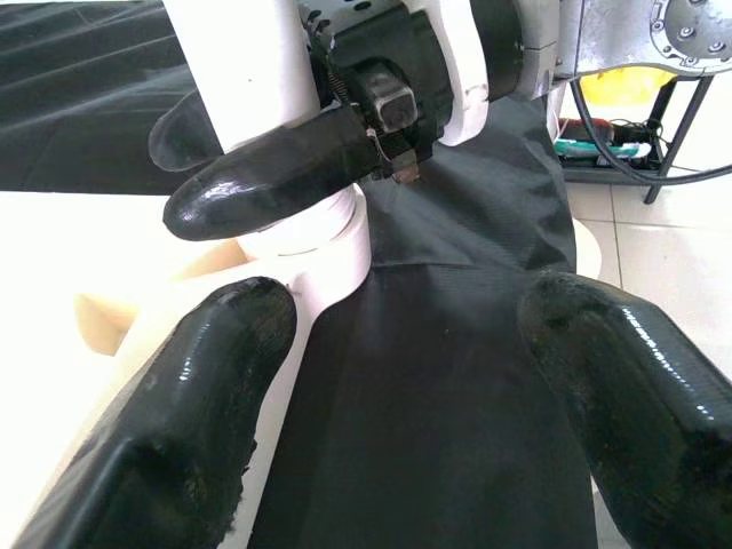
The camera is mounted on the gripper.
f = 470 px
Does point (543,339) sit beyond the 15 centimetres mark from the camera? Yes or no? no
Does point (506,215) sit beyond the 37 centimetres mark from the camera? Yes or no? no
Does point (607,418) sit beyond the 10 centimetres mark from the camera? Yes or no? no
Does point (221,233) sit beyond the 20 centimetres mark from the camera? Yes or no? no
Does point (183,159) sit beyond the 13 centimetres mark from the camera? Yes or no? yes
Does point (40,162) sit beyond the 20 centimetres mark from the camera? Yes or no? yes
